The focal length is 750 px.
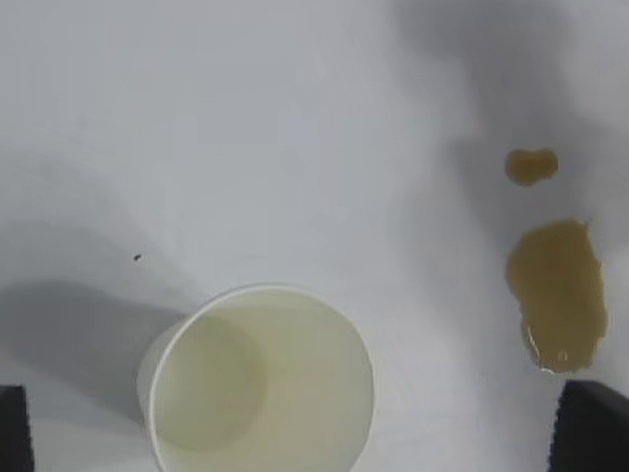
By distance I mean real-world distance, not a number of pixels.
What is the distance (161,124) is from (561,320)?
208mm

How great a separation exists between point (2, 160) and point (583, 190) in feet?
0.885

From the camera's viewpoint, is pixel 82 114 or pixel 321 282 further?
pixel 321 282

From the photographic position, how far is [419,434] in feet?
1.066

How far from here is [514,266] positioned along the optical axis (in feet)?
1.169

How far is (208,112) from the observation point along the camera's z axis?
303 mm

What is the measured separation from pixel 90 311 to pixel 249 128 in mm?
97

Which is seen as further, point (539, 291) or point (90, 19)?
point (539, 291)

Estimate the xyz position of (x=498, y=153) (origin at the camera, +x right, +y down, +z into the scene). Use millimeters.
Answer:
(88, -39, 361)

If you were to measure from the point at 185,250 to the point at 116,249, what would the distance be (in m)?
0.026

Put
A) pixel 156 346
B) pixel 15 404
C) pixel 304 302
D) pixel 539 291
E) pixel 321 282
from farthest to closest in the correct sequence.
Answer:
pixel 539 291 → pixel 321 282 → pixel 156 346 → pixel 304 302 → pixel 15 404

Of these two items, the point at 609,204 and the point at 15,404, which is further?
the point at 609,204

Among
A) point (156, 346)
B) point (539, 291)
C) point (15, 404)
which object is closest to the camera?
point (15, 404)

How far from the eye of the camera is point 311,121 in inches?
12.69

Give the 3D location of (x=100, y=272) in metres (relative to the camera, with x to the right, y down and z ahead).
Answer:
(-0.079, 0.014, 0.278)

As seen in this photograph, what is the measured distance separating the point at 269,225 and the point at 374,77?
8.6cm

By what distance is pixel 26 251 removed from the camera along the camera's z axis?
0.268 metres

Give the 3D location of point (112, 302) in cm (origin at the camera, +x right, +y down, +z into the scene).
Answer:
(-7.5, 2.5, 27.8)

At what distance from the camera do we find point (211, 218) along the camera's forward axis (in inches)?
11.73

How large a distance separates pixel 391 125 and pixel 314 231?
63mm

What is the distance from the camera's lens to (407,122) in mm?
342

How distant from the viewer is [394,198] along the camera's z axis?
334 mm

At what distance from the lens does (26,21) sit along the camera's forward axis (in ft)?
0.915
